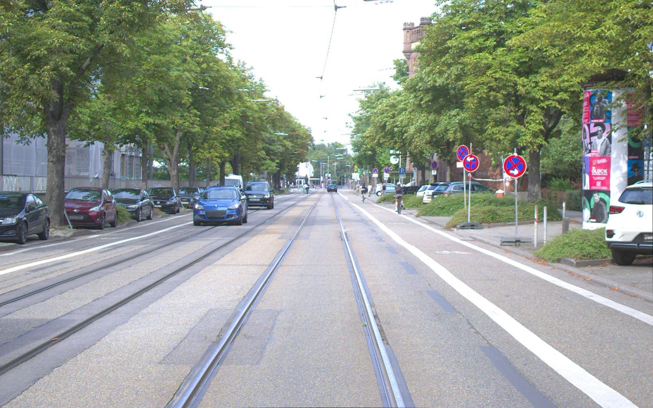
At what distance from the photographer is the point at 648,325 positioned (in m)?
13.1

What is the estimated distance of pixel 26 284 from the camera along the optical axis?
17.4 m

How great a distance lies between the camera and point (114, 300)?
1502cm

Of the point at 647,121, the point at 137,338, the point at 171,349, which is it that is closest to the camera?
the point at 171,349

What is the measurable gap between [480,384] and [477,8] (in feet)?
122

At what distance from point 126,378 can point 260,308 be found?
5515mm

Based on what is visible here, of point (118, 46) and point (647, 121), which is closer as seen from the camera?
point (647, 121)

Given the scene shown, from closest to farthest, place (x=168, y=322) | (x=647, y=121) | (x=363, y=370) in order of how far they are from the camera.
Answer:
(x=363, y=370) < (x=168, y=322) < (x=647, y=121)

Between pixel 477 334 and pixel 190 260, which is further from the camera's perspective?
pixel 190 260

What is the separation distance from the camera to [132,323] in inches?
491

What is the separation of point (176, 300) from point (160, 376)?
234 inches

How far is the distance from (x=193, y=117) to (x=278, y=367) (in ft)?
183

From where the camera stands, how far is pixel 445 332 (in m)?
11.9

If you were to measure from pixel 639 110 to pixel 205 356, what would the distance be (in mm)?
21005

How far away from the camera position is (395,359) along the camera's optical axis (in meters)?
10.1

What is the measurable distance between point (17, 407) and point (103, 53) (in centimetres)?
2981

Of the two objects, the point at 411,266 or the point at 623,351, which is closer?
the point at 623,351

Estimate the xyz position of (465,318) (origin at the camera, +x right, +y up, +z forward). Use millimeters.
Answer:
(1610, -1347, 13320)

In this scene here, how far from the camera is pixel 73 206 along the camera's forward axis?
37.8 meters

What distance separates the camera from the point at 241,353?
1030 cm

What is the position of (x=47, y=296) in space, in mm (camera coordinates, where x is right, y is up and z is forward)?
(-3669, -1279, 15438)

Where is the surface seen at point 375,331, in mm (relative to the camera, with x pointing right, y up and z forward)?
(529, -1363, 12123)

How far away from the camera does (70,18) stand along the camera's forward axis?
34.4 meters
